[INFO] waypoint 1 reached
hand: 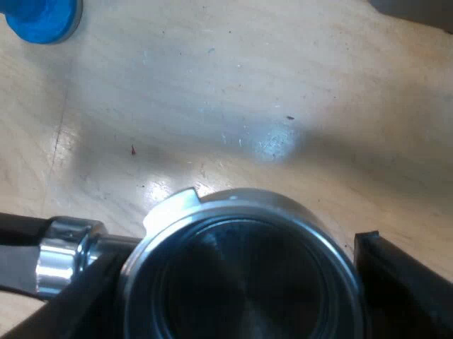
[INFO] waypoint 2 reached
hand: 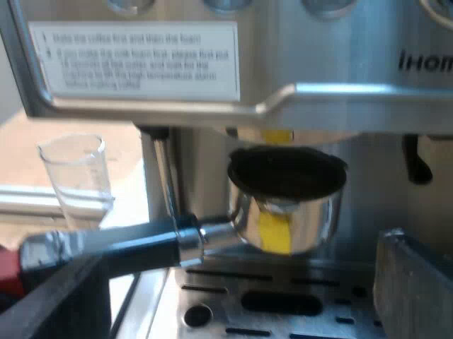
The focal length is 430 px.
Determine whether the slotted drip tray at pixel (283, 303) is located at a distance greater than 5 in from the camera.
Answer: Yes.
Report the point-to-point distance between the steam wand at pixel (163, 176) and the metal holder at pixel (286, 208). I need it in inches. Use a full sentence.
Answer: The real-world distance between the steam wand at pixel (163, 176) and the metal holder at pixel (286, 208) is approximately 4.8 in.
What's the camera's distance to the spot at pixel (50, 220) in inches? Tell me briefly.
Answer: The spot at pixel (50, 220) sits 18.2 in from the camera.
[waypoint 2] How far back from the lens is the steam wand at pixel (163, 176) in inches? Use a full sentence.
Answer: The steam wand at pixel (163, 176) sits 11.8 in from the camera.
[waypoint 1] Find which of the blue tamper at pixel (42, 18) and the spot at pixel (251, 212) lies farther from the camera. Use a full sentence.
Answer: Of the blue tamper at pixel (42, 18) and the spot at pixel (251, 212), the one with the larger depth is the blue tamper at pixel (42, 18).
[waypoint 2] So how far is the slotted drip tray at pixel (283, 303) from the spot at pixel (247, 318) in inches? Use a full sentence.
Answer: The straight-line distance between the slotted drip tray at pixel (283, 303) and the spot at pixel (247, 318) is 1.1 in.
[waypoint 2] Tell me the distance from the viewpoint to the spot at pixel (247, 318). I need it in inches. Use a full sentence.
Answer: The camera is separated from the spot at pixel (247, 318) by 11.3 in.
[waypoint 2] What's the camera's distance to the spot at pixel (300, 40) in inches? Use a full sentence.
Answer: The spot at pixel (300, 40) appears at a camera distance of 5.4 in.
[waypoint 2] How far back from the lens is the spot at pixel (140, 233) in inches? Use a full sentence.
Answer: The distance from the camera to the spot at pixel (140, 233) is 8.5 in.
